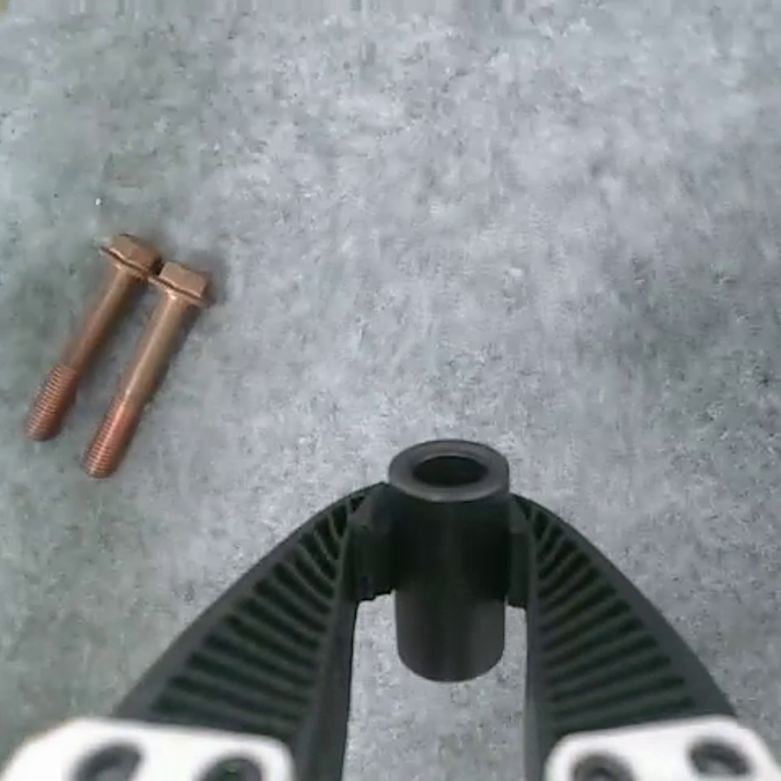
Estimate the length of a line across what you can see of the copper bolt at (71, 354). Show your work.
True size ≈ 7.4 cm
Opposite edges: (26, 431), (140, 240)
Apparent size = √((140 - 26)² + (431 - 240)²) = 222 px
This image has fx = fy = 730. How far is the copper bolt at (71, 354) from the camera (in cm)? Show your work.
Depth = focal length · true size / apparent size = 730 · 7.4 / 222 = 24.3 cm
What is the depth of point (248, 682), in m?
0.085
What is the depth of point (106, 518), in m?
0.243
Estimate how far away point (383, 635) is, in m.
0.226
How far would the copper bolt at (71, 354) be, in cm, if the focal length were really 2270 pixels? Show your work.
Depth = focal length · true size / apparent size = 2270 · 7.4 / 222 = 75.7 cm
